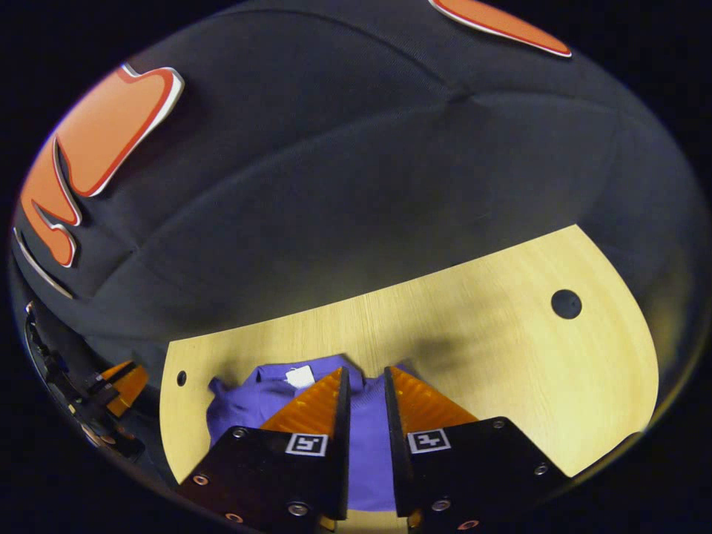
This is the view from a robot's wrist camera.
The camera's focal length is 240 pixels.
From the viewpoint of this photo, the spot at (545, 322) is 25.1 cm away.
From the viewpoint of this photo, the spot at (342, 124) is 13.2 cm away.
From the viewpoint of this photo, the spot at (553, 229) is 30.8 cm away.
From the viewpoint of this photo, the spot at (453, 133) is 14.4 cm away.
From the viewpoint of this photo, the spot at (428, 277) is 38.0 cm away.
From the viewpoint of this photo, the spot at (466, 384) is 24.7 cm away.
